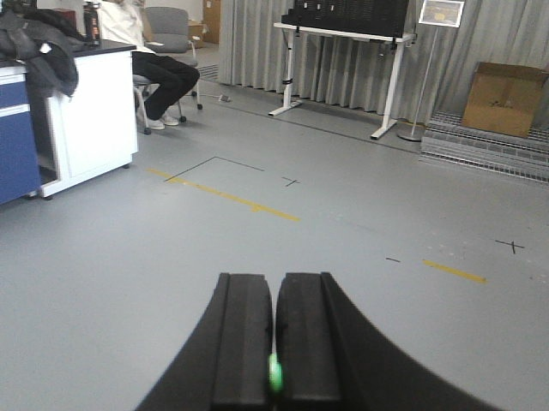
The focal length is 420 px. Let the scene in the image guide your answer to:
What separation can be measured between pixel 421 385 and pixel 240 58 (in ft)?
16.417

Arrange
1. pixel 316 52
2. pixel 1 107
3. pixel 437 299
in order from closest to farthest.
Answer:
pixel 437 299 < pixel 1 107 < pixel 316 52

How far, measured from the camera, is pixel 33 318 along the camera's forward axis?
152.9 centimetres

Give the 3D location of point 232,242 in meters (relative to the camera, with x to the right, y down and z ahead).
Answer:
(-0.203, 0.249, 2.043)

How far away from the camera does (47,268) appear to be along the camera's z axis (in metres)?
1.783

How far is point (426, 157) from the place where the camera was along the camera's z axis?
10.837 feet

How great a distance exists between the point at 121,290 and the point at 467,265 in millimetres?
1562

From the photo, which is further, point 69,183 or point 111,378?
point 69,183

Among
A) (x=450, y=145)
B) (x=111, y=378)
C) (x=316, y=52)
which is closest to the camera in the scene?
(x=111, y=378)

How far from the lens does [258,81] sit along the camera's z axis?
4.813 m

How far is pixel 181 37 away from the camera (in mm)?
4094

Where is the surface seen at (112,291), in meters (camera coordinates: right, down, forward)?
(-0.636, 0.397, 1.682)

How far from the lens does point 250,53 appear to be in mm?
4726

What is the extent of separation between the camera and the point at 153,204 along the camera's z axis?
2.329 m

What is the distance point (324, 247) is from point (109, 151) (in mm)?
1420

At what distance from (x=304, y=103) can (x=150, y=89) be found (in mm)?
1712

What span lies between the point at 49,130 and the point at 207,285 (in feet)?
3.978

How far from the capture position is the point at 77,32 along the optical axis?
2244 millimetres

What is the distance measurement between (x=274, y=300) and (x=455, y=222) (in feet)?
4.345

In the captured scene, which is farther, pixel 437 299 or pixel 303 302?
pixel 437 299

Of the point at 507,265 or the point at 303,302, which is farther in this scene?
the point at 507,265

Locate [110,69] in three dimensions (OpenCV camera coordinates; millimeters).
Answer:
(-915, -682, 2383)

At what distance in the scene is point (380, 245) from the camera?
212.9cm
